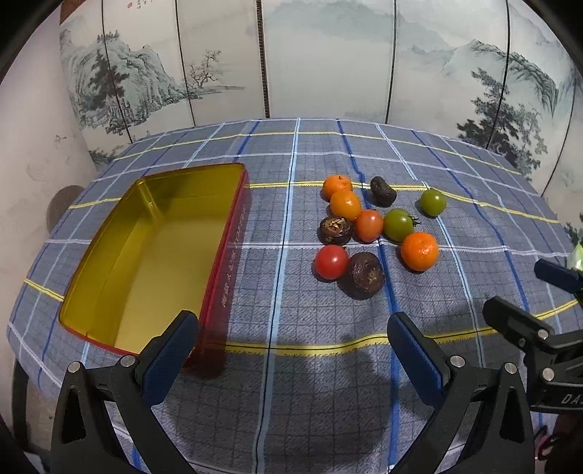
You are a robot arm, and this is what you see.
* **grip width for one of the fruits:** 3.1 cm
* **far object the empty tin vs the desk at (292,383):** the empty tin
